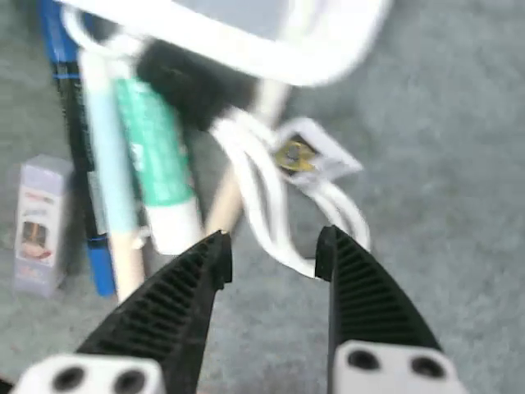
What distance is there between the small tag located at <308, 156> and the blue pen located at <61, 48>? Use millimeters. Roughly 93 mm in a straight line.
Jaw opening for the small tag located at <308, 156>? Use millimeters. Something like 29 mm.
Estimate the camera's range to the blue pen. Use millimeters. Estimated at 128 mm.
